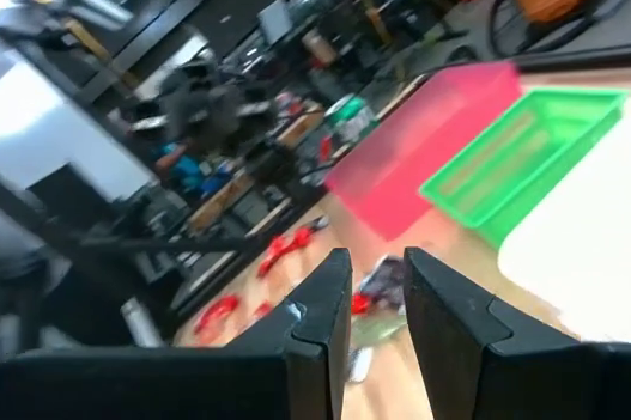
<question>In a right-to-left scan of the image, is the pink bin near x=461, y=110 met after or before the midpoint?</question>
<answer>before</answer>
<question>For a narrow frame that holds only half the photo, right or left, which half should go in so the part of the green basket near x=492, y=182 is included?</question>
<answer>right</answer>
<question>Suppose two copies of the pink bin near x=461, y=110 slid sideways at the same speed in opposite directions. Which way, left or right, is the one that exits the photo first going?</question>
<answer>right</answer>
